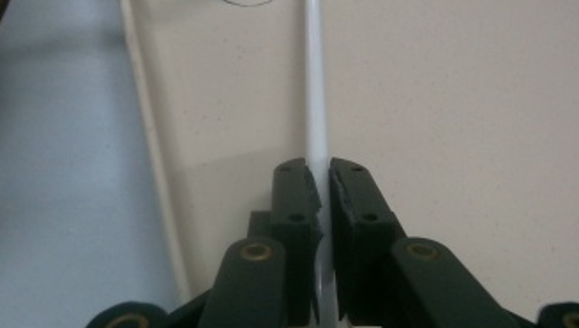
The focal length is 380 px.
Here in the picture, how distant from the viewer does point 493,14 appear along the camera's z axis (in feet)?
0.584

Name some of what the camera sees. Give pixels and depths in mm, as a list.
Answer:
- thin white plastic chopstick (313, 69): 134 mm

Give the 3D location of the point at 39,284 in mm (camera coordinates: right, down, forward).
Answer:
(-60, 29, 90)

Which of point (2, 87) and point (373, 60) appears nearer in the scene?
point (2, 87)

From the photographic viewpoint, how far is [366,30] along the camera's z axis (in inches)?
5.89

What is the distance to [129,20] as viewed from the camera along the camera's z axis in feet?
0.365

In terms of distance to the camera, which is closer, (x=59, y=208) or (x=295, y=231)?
(x=295, y=231)

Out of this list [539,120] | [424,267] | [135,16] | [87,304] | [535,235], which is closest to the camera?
[424,267]

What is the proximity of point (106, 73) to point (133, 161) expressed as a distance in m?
0.029

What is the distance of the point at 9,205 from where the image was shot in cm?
9.3

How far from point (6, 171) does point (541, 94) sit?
19.9 cm

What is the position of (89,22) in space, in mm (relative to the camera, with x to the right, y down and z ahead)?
(-62, -44, 117)

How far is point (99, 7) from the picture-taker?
12.0cm

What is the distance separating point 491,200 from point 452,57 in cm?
6.1

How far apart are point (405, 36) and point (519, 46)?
0.204 ft

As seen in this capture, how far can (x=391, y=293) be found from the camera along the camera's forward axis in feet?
0.233

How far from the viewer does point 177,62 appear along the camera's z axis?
0.394 feet

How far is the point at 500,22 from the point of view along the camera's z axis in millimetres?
178
